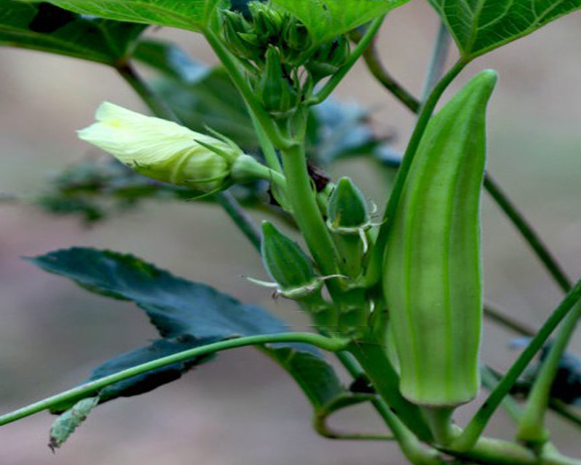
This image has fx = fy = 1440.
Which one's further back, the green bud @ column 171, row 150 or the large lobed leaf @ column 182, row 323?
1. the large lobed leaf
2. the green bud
1
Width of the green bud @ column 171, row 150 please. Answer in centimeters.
2.1 centimetres
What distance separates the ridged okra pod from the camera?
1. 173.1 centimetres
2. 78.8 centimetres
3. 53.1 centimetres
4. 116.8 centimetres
3
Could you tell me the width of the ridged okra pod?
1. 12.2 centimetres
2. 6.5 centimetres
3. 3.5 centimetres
3
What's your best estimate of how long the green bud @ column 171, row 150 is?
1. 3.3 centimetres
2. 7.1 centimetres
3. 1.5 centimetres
2
